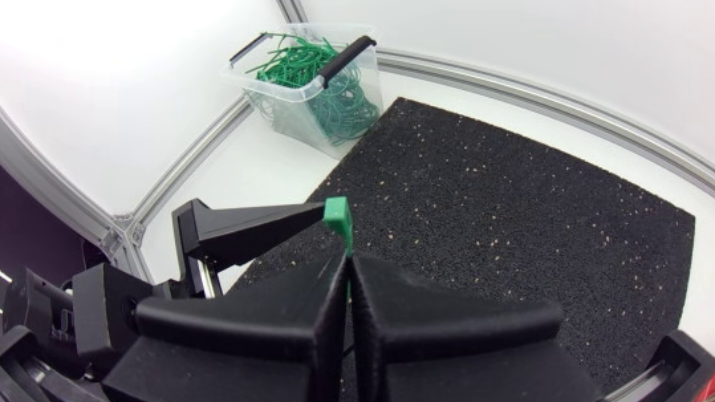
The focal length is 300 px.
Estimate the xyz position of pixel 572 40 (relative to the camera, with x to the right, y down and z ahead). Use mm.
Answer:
(346, -246, 338)

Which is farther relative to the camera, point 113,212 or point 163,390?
point 113,212

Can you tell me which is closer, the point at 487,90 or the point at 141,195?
the point at 487,90

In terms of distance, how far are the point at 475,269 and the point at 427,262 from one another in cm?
6.2

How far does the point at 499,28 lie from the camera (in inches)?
16.51

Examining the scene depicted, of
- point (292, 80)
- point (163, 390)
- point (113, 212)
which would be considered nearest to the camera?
point (163, 390)

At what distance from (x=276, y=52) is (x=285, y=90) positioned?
0.831 feet

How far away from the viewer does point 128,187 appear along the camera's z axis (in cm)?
56.3

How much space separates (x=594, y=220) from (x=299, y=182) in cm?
47.7

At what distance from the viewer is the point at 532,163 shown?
0.395 meters

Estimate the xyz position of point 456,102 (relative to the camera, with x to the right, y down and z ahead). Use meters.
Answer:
(0.188, -0.182, 0.523)

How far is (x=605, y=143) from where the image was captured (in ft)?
1.246

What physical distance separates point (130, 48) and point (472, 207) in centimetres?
71.0

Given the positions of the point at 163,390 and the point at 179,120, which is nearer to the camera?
the point at 163,390

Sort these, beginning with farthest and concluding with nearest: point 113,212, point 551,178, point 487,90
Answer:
point 113,212
point 487,90
point 551,178

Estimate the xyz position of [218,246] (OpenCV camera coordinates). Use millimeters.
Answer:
(-81, 27, 161)

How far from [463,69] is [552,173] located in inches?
10.68

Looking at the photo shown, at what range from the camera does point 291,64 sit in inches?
18.96

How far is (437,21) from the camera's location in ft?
1.620

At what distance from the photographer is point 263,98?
49.9 centimetres

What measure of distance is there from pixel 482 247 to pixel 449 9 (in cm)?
41.8

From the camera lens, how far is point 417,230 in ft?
1.309

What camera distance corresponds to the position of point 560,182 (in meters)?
0.365
